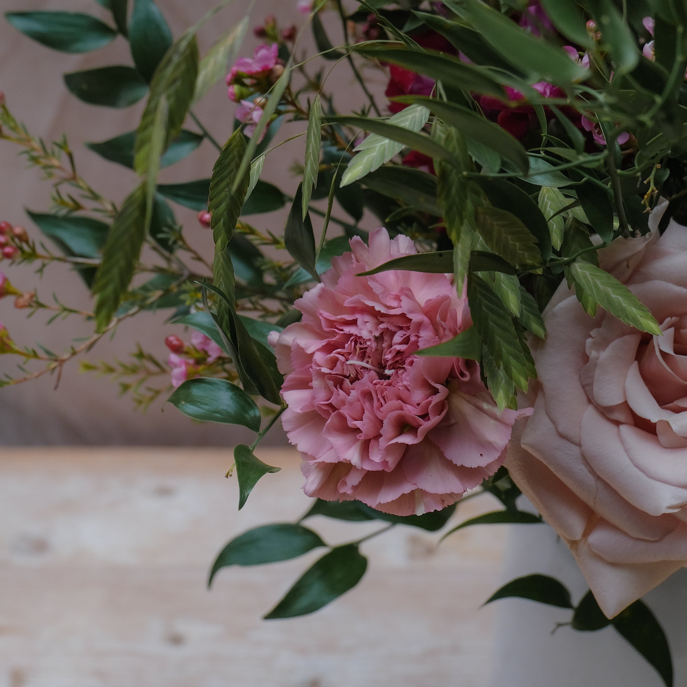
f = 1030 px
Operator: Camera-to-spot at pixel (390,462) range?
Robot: 25.3 cm
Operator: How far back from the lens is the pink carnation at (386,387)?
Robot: 25.7 cm
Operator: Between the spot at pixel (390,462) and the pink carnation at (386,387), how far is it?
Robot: 1.9 cm
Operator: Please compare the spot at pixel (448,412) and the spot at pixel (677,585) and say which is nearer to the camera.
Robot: The spot at pixel (448,412)
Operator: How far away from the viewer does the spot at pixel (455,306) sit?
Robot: 24.8 cm
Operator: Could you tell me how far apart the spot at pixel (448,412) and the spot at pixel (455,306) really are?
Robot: 2.9 cm
